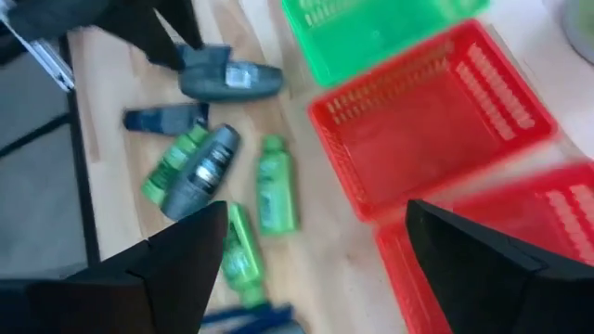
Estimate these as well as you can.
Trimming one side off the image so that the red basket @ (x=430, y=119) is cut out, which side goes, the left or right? Right.
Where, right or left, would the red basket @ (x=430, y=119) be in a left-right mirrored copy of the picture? Left.
